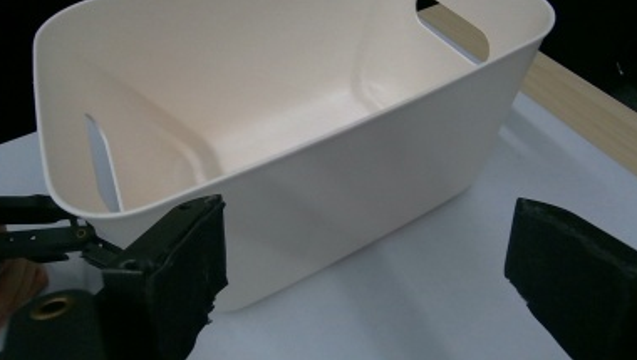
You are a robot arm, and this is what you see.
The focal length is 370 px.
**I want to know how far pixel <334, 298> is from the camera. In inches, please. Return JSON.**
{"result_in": 10.2}

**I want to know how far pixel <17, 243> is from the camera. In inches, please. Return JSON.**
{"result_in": 8.1}

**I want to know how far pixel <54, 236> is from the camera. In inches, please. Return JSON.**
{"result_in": 8.3}

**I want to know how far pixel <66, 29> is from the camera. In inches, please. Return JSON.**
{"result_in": 8.9}

